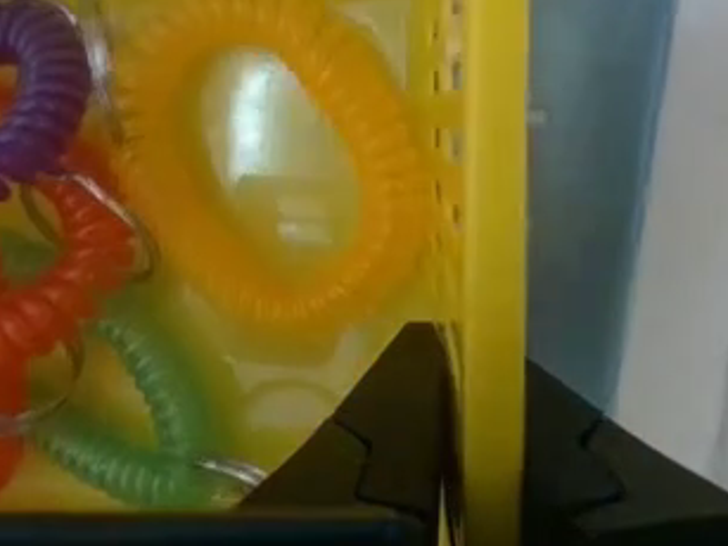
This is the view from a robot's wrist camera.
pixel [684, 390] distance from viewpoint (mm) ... 264
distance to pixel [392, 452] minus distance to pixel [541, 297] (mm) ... -203
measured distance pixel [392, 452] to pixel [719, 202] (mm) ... 213
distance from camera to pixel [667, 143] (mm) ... 245
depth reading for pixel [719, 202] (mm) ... 245
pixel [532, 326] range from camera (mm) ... 276
